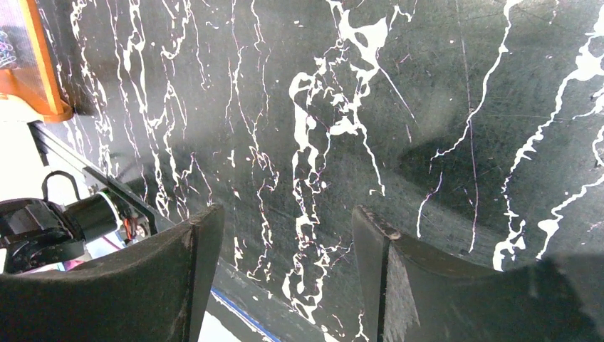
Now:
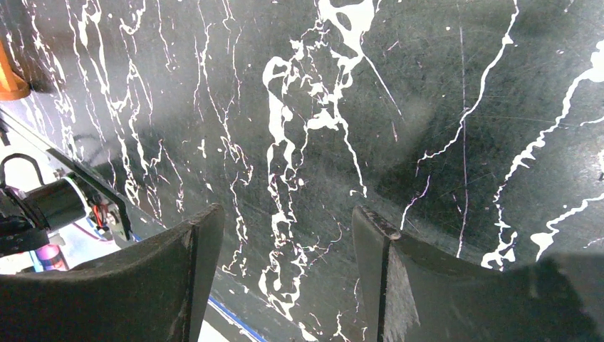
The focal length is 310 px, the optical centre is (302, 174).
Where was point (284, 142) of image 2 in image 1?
[308, 148]
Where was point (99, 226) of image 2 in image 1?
[128, 239]
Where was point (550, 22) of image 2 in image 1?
[538, 32]
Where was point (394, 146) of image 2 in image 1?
[409, 146]
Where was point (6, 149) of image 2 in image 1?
[45, 168]
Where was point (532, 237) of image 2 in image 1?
[539, 224]
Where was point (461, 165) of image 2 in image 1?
[470, 161]
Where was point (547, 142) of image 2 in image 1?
[545, 135]
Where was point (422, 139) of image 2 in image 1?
[433, 139]
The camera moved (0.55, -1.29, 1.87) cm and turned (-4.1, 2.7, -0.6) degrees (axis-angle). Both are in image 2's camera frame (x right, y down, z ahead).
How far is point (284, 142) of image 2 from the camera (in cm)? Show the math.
Match in image 1: (308, 148)
Lens distortion: small
With the camera's turn undone = (308, 148) rotated by (4.1, -2.7, 0.6) degrees = (294, 125)
Parallax in y = 125 - 142 = -17 px
Pixels from centre = 125 - 174 = -49 px
Depth = (focal length * move down - pixels from centre * move ahead) / parallax = (310 * (-1.29) - (-49) * 1.87) / (-17) = (-399.9 - (-91.63)) / (-17) = -308.27 / (-17) = 18.1 cm
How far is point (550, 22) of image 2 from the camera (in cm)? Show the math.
Match in image 1: (538, 32)
Lens distortion: small
With the camera's turn undone = (538, 32) rotated by (4.1, -2.7, 0.6) degrees = (525, 12)
Parallax in x = 525 - 550 = -25 px
Pixels from centre = 525 - 302 = 223 px
Depth = (focal length * move right - pixels from centre * move ahead) / parallax = (310 * 0.55 - 223 * 1.87) / (-25) = (170.5 - 417.01) / (-25) = -246.51 / (-25) = 9.9 cm
